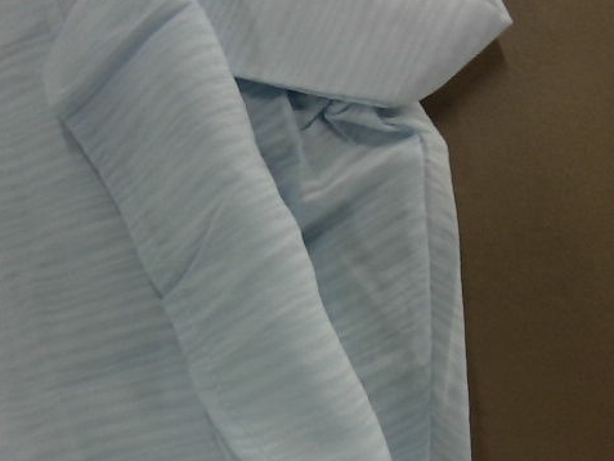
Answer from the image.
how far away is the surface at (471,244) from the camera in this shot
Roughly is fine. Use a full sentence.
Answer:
From the viewpoint of this photo, the surface at (471,244) is 19 cm away.
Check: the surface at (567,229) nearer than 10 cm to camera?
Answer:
No.
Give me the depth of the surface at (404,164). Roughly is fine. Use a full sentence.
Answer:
The distance between the lens and the surface at (404,164) is 19 cm.
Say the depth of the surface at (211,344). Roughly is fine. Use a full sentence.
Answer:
The photo places the surface at (211,344) at a depth of 19 cm.
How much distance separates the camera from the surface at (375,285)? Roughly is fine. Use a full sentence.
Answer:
From the lens, the surface at (375,285) is about 19 cm away.
